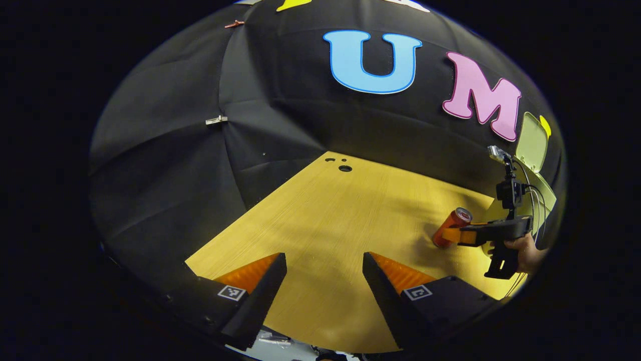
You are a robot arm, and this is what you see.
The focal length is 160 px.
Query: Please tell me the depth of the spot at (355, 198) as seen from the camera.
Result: ~48.0 centimeters
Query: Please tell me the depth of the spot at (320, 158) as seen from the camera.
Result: ~74.0 centimeters
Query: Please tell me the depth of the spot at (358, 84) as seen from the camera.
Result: ~44.2 centimeters
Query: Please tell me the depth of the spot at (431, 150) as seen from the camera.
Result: ~50.0 centimeters
